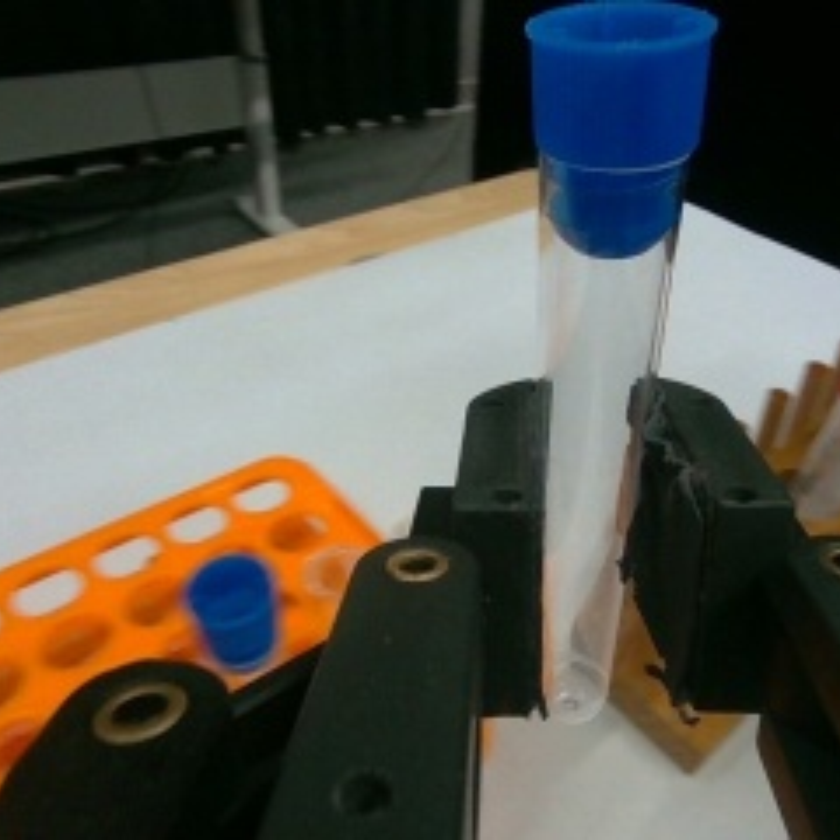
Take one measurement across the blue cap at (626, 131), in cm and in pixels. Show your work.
Real size: about 1.3 cm
Endpoints: (537, 131), (698, 131)
Size in pixels = 698 - 537 = 161 px
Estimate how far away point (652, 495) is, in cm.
8.9
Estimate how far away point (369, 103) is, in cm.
244.0
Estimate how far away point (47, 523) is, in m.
0.298
